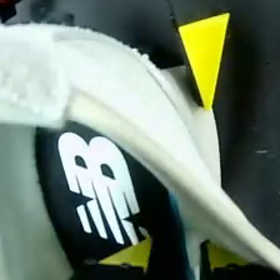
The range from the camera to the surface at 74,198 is eleven centimetres.
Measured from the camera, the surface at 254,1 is eleven centimetres away.
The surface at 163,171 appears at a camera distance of seven centimetres.
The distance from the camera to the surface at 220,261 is eight centimetres.
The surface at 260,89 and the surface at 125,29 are eight centimetres apart.
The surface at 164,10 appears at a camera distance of thirteen centimetres.
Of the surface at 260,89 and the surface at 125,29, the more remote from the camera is the surface at 125,29.
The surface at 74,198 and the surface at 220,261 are six centimetres apart.
